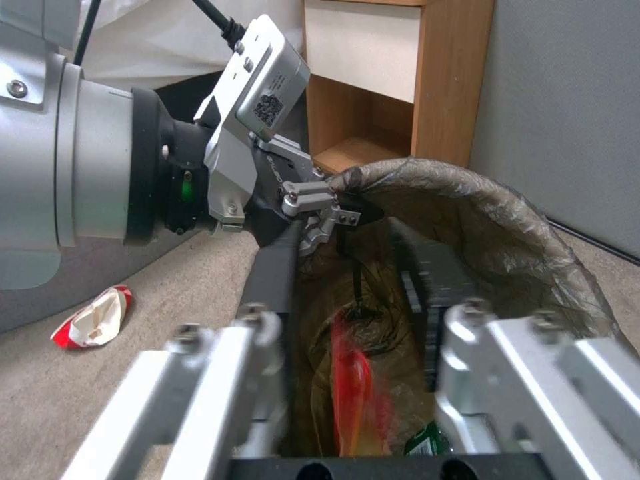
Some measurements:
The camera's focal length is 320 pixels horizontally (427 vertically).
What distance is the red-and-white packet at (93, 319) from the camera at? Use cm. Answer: about 71 centimetres
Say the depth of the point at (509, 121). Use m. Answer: about 0.78 metres
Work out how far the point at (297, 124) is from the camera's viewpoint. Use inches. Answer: about 42 inches
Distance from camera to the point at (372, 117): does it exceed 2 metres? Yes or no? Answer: no
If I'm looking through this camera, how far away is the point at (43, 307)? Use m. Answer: about 0.74 metres
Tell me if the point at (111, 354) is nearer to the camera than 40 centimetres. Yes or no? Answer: no
